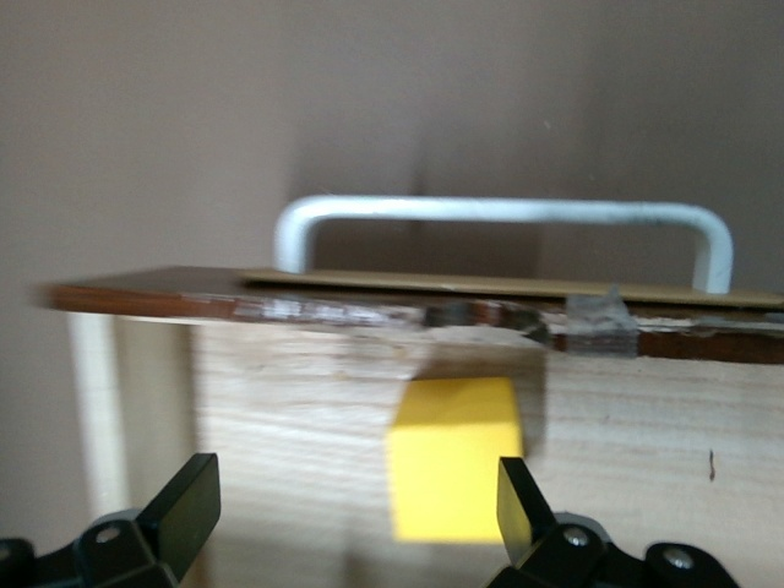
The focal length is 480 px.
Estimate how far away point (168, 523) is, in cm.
11.6
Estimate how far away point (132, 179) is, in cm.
36.1
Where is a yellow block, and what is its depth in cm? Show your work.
Position in the image: (450, 434)
Edges: (455, 380), (455, 542)
Size in pixels = 542 - 380 = 162 px
Actual size ≈ 6.6 cm
Distance = focal length · actual size / size in pixels = 480 · 6.6 / 162 = 19.6 cm
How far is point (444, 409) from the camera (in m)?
0.193
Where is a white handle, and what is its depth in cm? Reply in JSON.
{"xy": [712, 278], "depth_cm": 16.7}
